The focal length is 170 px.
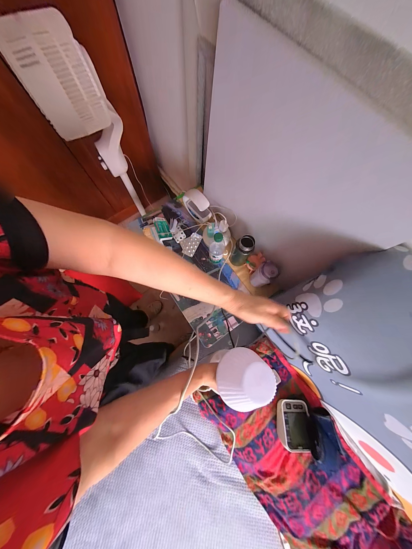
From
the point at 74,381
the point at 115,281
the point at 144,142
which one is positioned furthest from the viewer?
the point at 144,142

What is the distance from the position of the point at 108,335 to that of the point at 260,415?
0.709 metres

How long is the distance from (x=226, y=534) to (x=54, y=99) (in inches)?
61.98

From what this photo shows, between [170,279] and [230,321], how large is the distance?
521 millimetres

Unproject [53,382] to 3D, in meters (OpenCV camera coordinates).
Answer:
(-0.121, 0.086, 0.137)

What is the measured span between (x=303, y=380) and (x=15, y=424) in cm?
87.6

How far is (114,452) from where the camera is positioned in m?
0.273

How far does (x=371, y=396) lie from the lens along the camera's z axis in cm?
41.6

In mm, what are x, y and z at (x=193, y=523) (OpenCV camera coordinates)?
(-49, 954, 662)

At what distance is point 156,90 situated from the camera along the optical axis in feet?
3.000

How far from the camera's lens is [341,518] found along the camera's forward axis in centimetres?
57.8

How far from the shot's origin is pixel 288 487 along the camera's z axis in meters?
0.608

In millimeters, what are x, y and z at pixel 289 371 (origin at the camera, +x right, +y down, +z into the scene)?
(340, 396, 702)

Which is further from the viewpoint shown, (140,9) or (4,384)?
(140,9)

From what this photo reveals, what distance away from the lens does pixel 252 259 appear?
2.586 feet

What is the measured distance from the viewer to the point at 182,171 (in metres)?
1.335

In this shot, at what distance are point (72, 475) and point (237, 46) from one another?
809 mm

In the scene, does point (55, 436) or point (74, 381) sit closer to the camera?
point (55, 436)

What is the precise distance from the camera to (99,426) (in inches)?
11.32

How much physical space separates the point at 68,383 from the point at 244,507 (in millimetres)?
963

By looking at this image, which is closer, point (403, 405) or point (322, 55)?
point (322, 55)

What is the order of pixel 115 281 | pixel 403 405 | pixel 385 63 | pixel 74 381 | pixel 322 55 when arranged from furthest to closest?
pixel 115 281 > pixel 403 405 > pixel 322 55 > pixel 385 63 > pixel 74 381

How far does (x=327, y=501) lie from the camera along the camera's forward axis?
594 mm
